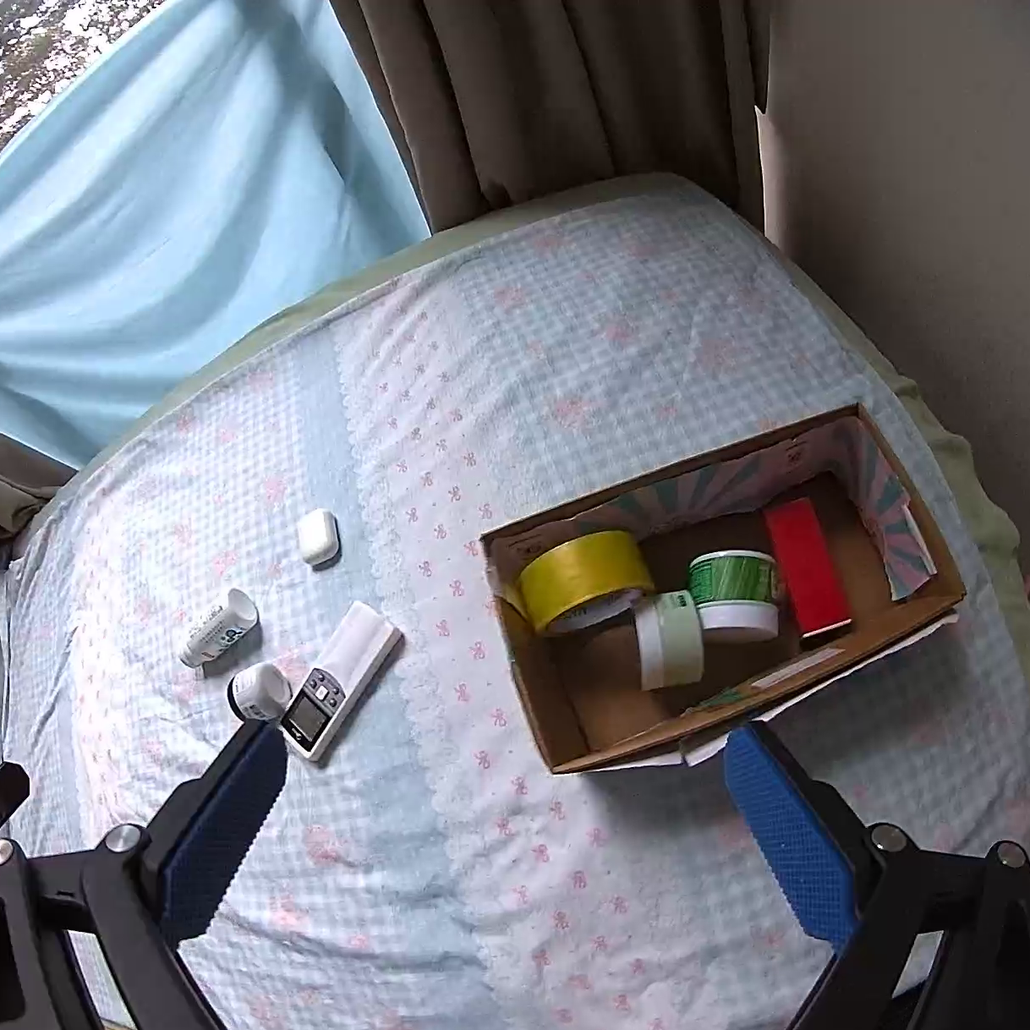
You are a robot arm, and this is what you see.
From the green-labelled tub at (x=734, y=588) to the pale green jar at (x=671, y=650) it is 0.063 m.
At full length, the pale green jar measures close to 0.067 m.
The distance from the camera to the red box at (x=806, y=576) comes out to 0.345 m.
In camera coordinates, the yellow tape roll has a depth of 0.344 m.
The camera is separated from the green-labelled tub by 0.337 m.
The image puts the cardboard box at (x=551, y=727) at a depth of 0.340 m.
